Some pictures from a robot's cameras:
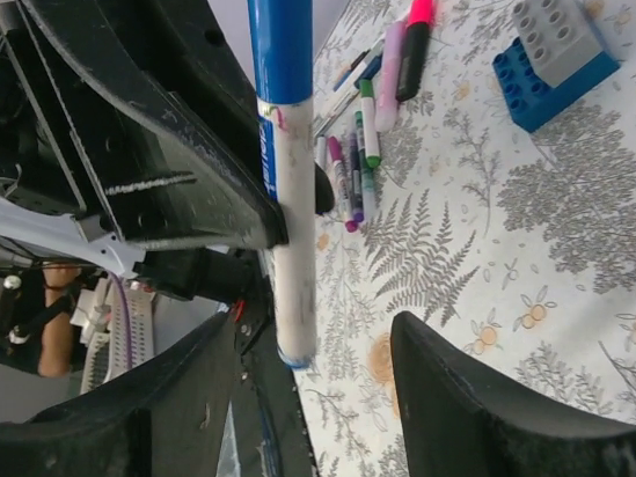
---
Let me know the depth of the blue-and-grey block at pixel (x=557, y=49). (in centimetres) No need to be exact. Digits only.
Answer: 29
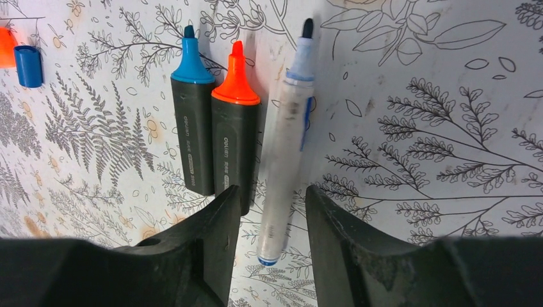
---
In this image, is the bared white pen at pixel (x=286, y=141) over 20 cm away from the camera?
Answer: No
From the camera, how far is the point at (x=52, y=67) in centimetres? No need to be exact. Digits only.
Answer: 23
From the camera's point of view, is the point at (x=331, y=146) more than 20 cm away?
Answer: No
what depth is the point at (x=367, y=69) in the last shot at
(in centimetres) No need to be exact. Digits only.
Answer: 12
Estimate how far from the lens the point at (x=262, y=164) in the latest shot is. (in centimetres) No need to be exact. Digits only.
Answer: 16
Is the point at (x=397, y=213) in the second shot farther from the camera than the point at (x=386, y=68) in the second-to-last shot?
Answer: No
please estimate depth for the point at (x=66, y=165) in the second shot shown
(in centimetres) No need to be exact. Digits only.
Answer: 28
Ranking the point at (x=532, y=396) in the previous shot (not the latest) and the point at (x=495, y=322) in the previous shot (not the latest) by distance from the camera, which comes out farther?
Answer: point at (x=495, y=322) in the previous shot (not the latest)
